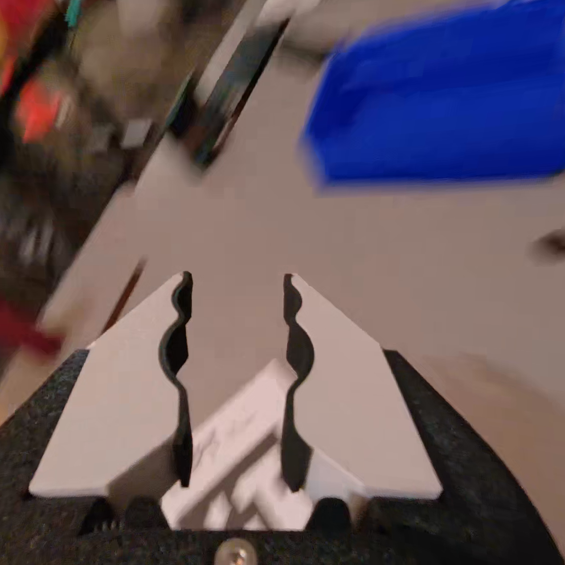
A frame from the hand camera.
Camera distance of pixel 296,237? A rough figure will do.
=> Estimated at 20 inches.
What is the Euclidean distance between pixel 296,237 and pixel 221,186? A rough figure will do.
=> About 8 inches.
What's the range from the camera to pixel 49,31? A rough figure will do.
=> The depth is 65 inches.
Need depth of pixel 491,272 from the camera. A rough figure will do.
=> Close to 16 inches.
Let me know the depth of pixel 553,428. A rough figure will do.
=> Close to 12 inches.
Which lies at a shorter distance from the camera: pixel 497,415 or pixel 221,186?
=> pixel 497,415
